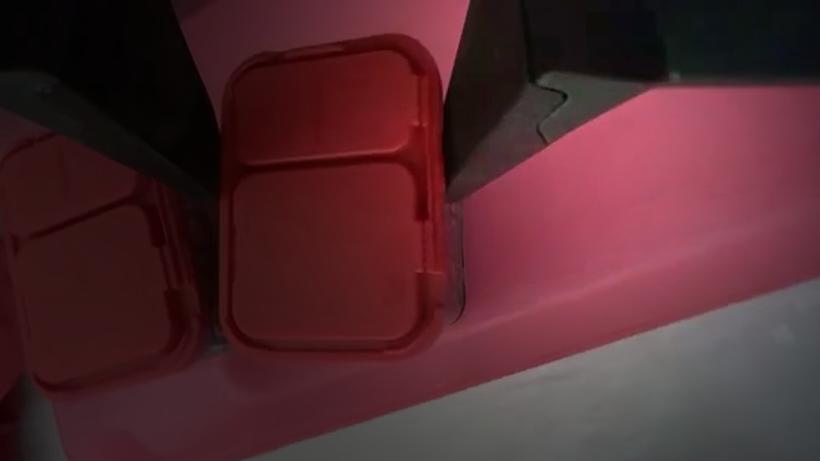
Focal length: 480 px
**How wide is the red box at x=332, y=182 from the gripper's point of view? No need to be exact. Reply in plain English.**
The red box at x=332, y=182: about 5 centimetres.

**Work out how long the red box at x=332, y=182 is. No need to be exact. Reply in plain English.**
7 centimetres, roughly.

